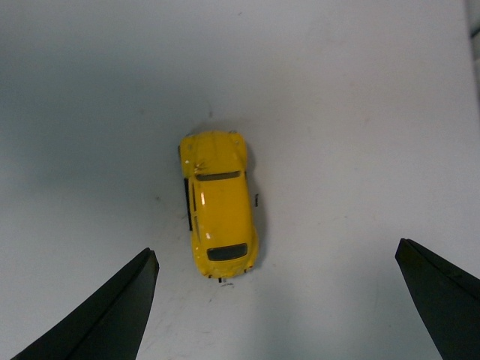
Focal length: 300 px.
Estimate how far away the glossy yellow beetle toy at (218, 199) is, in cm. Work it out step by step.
Actual size ~ 9.9 cm
Opposite edges: (210, 131), (229, 276)
Apparent size = sqrt((229 - 210)**2 + (276 - 131)**2) = 146 px
Distance from the camera = focal length * actual size / apparent size = 300 * 9.9 / 146 = 20.3 cm
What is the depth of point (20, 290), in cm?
20.2
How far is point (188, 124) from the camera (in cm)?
23.9
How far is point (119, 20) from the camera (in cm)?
24.1
